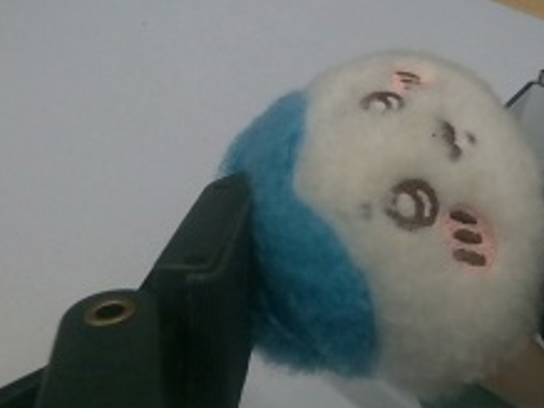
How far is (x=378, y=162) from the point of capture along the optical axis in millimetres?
69

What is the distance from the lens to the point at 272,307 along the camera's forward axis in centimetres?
7.7

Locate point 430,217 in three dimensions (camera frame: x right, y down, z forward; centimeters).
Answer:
(2.0, 0.2, 6.5)

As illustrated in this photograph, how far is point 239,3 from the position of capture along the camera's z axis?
0.352 meters

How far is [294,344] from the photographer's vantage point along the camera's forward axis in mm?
76

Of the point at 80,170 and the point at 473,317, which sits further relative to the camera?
the point at 80,170

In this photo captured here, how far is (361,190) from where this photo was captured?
0.221ft

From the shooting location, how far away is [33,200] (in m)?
0.236

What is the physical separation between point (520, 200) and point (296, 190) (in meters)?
0.029

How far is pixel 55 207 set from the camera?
0.233 meters

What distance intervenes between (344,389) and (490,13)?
10.78 inches

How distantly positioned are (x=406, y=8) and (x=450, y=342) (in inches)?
12.60

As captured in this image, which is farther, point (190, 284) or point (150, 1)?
point (150, 1)

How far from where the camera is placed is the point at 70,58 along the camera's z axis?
309 millimetres

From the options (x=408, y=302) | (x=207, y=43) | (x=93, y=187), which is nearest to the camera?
(x=408, y=302)

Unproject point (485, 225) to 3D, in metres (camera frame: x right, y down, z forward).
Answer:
(0.027, 0.003, 0.066)

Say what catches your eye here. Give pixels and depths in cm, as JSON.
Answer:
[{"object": "tan tag", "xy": [537, 386], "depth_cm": 7.2}, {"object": "plush ball", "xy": [398, 220], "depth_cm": 6.5}]
